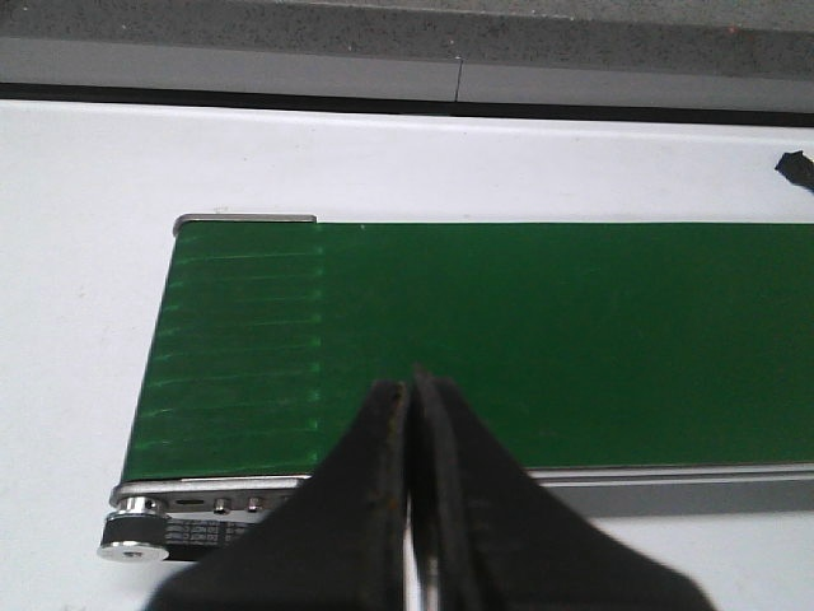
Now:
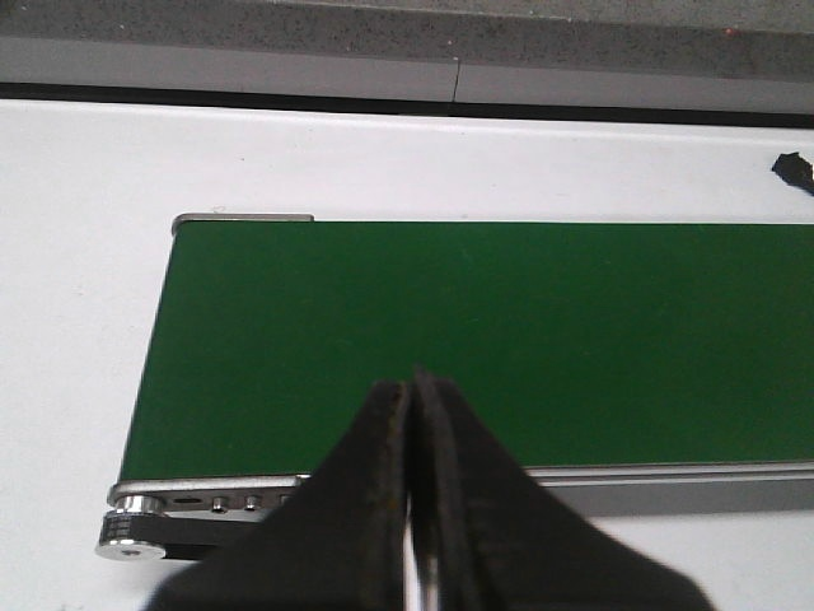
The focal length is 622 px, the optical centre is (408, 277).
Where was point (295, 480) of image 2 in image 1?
[297, 481]
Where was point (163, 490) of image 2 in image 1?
[165, 492]
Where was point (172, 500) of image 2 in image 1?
[174, 502]
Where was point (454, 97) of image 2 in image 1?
[457, 96]
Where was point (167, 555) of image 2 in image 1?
[169, 556]
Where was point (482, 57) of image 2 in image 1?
[484, 57]
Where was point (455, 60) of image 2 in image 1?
[457, 59]
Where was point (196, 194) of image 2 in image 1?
[198, 194]
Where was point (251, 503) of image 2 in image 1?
[253, 504]
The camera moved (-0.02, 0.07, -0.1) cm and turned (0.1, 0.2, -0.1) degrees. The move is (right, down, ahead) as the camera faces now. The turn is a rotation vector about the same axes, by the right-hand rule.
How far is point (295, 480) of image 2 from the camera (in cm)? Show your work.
Same point in image 1: (297, 481)
Lens distortion: small
Corrected for the turn = (297, 481) rotated by (-0.1, -0.2, 0.1) degrees = (294, 482)
Parallax in y = 482 - 480 = 2 px, too small to triangulate
Estimated depth: about 26.8 cm
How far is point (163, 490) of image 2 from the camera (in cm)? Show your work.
Same point in image 1: (165, 492)
Lens distortion: small
Corrected for the turn = (165, 492) rotated by (-0.1, -0.2, 0.1) degrees = (162, 493)
Parallax in y = 493 - 490 = 3 px, too small to triangulate
Estimated depth: about 26.3 cm
